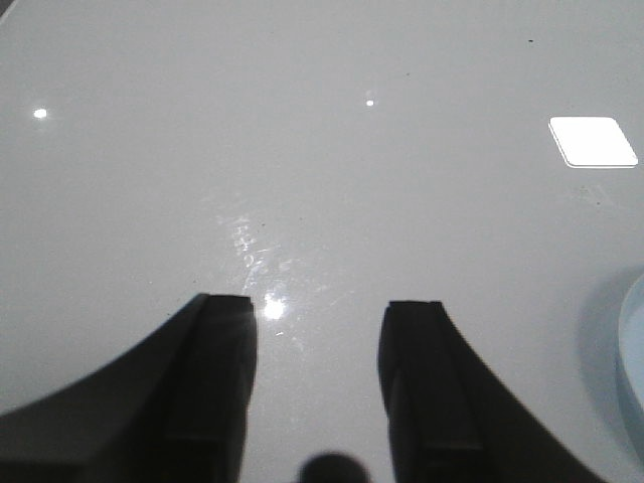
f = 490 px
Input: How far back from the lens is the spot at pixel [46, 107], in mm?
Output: Roughly 489 millimeters from the viewpoint.
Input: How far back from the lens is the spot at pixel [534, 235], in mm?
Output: Roughly 390 millimeters from the viewpoint.
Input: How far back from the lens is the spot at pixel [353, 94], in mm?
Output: Roughly 509 millimeters from the viewpoint.
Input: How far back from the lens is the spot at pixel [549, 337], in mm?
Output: Roughly 334 millimeters from the viewpoint.
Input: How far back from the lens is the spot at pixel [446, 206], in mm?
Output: Roughly 409 millimeters from the viewpoint.
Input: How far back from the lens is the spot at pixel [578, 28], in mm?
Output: Roughly 597 millimeters from the viewpoint.
